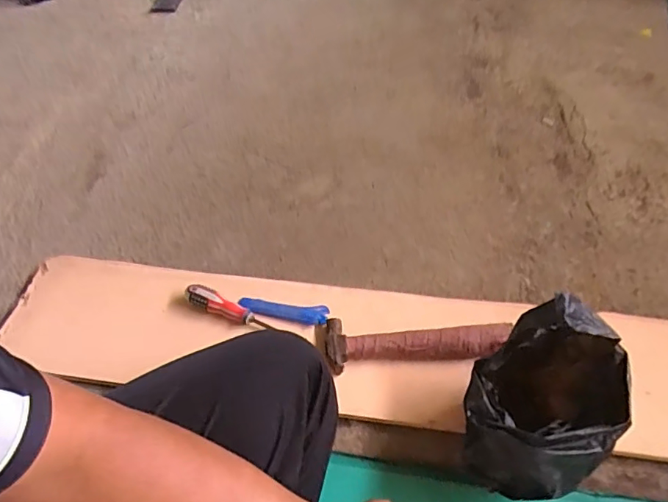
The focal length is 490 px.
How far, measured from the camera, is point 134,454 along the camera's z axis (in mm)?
365

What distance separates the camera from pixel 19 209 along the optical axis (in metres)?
0.856

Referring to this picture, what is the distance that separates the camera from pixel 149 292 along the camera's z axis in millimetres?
740

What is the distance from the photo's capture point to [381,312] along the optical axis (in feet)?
2.355

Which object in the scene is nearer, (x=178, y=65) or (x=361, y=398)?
(x=361, y=398)

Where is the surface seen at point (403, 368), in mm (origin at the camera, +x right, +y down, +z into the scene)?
(94, 158, 656)

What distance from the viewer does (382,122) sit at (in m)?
0.880

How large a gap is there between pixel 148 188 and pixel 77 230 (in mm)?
134

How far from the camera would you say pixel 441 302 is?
0.737m

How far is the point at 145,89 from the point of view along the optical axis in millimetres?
1044

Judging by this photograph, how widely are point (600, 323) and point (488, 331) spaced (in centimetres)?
15.8

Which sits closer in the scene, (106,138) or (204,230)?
(204,230)

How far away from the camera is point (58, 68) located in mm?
1136

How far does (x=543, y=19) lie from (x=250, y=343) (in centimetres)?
110.8

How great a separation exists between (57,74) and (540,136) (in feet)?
3.468

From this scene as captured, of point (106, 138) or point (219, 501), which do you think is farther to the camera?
point (106, 138)

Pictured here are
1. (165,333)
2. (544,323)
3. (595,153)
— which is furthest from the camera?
(595,153)

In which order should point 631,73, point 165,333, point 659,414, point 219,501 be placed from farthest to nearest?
point 631,73 → point 165,333 → point 659,414 → point 219,501

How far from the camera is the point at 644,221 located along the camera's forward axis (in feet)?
2.656

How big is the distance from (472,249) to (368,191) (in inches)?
7.72

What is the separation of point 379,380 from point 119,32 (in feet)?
3.249

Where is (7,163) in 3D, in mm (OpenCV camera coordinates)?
(-595, -160, 898)

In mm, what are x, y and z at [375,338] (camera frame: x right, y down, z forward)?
(58, 121, 669)
